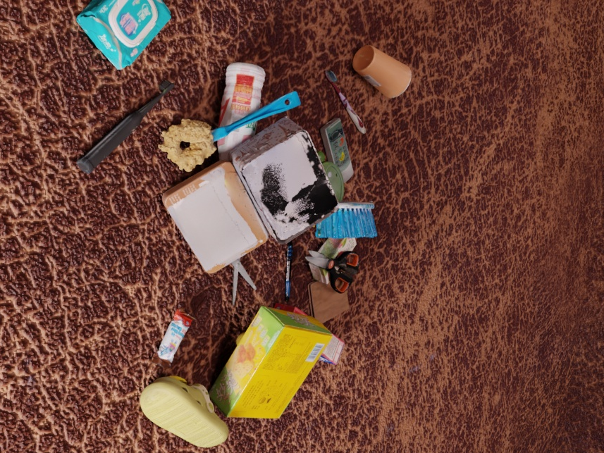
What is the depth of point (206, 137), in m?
1.043
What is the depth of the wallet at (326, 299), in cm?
141.5
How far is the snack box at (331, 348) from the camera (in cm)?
134.9
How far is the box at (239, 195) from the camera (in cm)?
109.6
